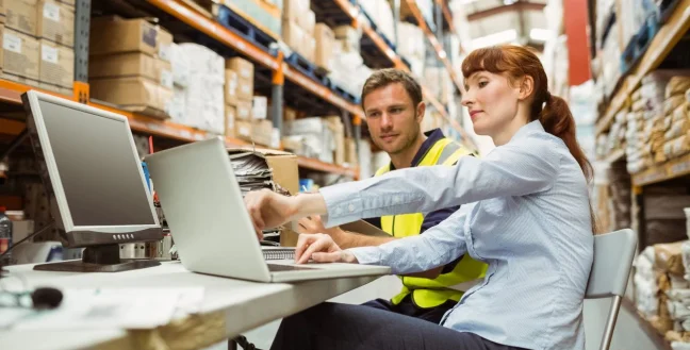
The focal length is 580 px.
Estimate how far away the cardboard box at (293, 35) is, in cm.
448.0
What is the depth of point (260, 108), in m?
4.04
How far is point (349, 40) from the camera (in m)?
5.68
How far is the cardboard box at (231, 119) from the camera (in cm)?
363.3
